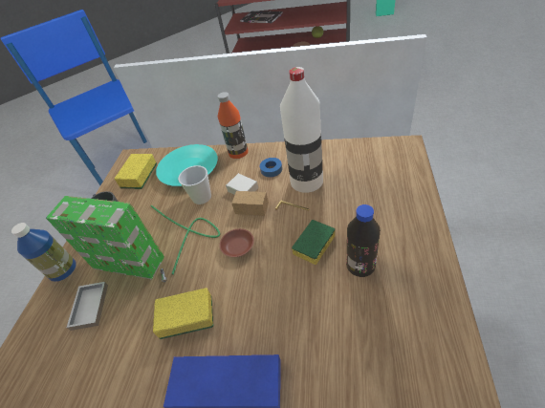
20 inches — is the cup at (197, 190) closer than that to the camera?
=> no
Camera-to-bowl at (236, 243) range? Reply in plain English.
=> The estimated depth of the bowl at (236, 243) from the camera is 32.5 inches.
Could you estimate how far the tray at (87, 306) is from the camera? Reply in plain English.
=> Along the camera's viewing axis, the tray at (87, 306) is 30.1 inches out.
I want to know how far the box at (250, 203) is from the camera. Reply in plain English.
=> From the lens, the box at (250, 203) is about 33.8 inches away.
